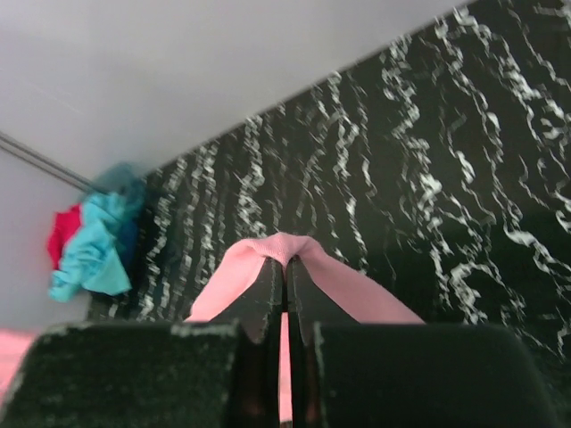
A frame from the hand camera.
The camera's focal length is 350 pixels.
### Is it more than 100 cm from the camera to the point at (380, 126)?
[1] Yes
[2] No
2

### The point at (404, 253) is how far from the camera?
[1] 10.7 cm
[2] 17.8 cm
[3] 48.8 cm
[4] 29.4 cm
3

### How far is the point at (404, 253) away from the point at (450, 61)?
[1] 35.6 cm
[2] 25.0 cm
1

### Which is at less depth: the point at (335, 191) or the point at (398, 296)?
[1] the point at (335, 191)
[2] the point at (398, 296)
2

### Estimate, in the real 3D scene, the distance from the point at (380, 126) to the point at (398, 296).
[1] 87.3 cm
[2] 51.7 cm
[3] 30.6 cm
3

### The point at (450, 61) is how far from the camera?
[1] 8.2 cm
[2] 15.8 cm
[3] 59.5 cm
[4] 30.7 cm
3

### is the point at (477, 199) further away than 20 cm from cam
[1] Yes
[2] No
1

